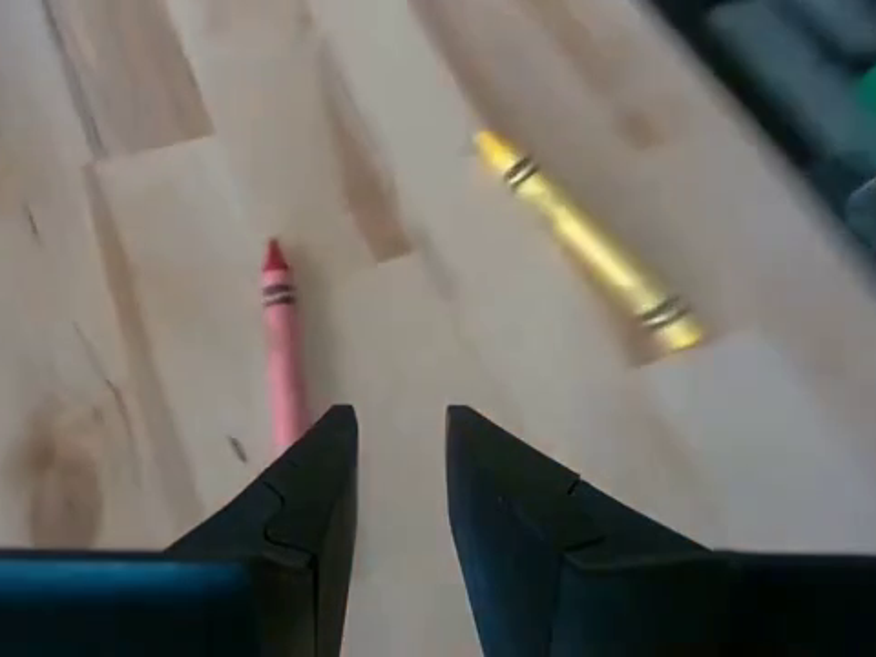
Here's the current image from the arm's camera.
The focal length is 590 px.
Question: the move, not forward, that aims the claw at the yellow crayon @ (x=654, y=307) (inches)? Digits only. Positive means left and up.
Answer: -3.1, 0.1

Question: gap between jaw tips and the pink-red crayon @ (x=285, y=373) (inches)? Digits only.
Answer: 2.2

Question: How far does the hand have to reach forward to get level with the yellow crayon @ (x=654, y=307) (inches)? Digits only.
Answer: 2.8

